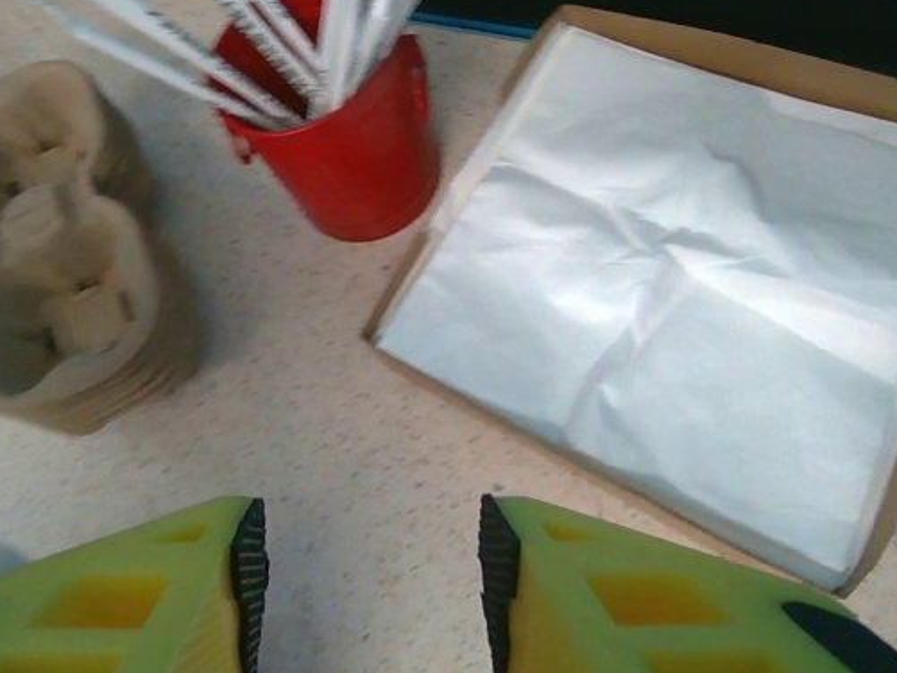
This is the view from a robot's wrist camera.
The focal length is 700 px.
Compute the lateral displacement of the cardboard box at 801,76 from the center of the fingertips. Right 19.9 cm.
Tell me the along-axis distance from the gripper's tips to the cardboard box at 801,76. 25.7 cm.
